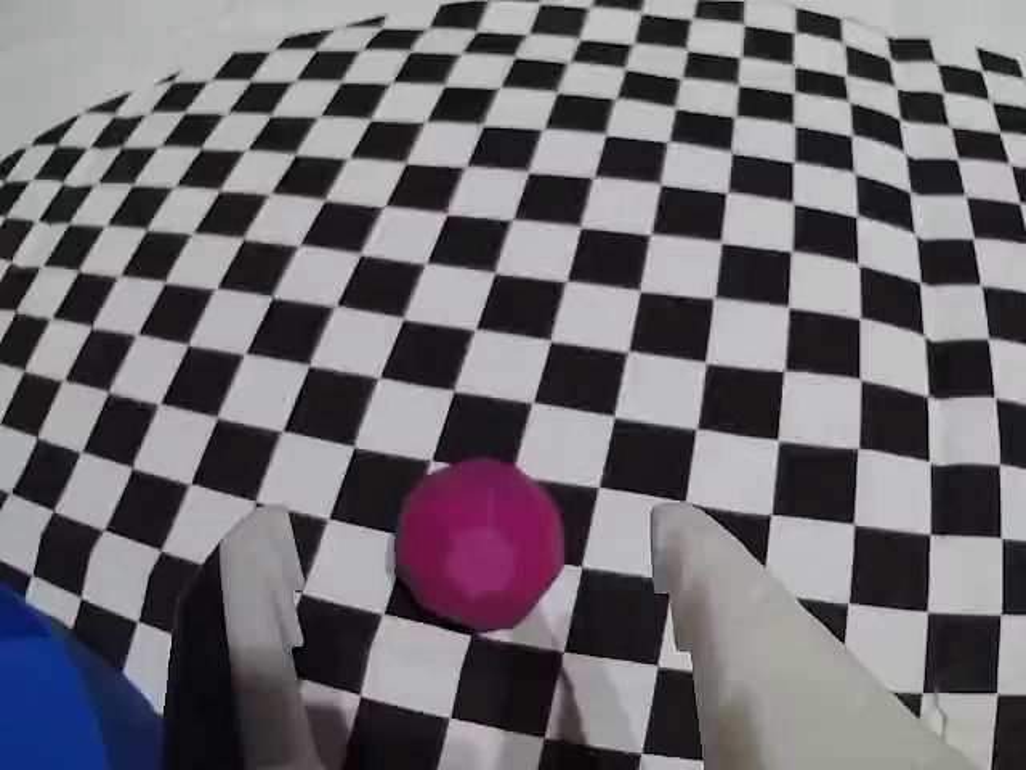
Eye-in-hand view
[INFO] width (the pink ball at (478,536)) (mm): 33
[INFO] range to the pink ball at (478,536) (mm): 160
